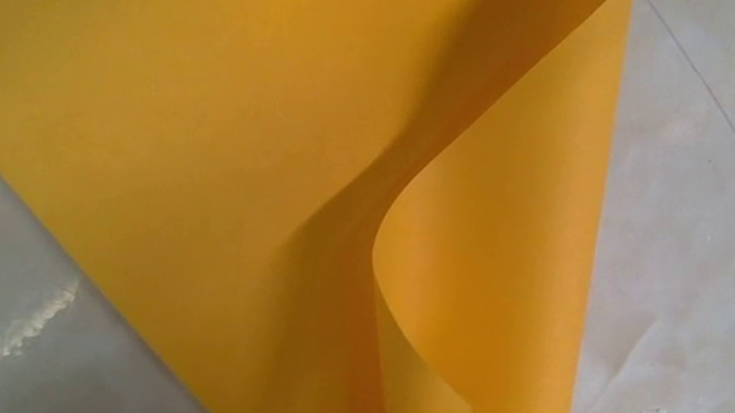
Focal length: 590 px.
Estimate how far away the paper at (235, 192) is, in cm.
9.0
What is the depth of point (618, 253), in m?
0.11
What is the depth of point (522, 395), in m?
0.10
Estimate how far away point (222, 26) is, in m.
0.08
